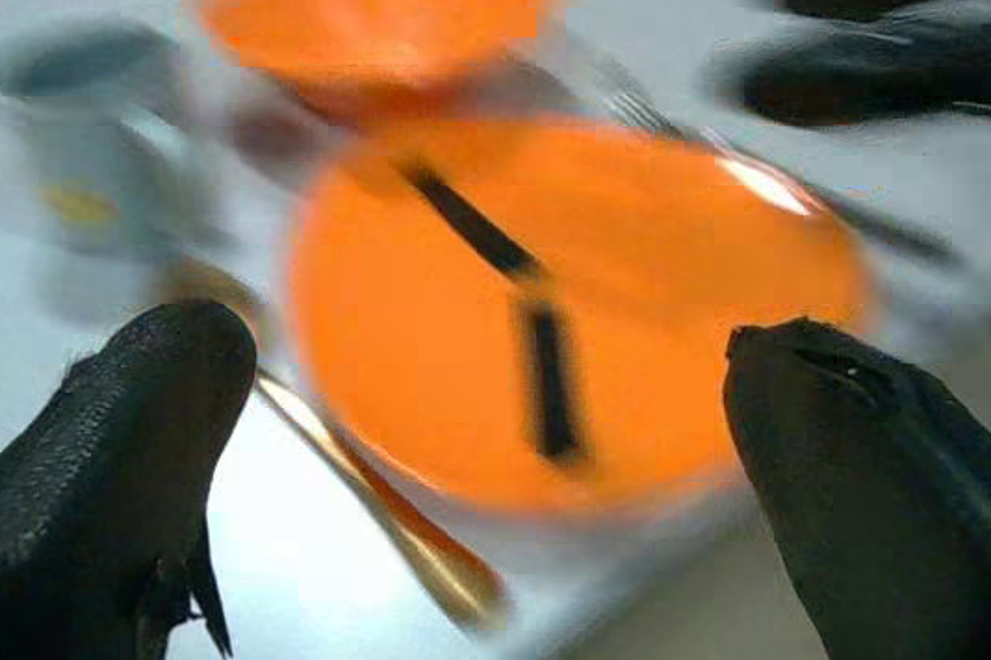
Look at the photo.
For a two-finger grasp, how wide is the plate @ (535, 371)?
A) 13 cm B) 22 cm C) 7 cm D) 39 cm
B)

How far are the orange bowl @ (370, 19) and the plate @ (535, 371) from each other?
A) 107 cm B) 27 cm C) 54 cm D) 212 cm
B)

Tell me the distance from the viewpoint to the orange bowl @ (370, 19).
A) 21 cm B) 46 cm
B)

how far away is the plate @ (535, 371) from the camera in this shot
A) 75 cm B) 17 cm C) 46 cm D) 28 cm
D)

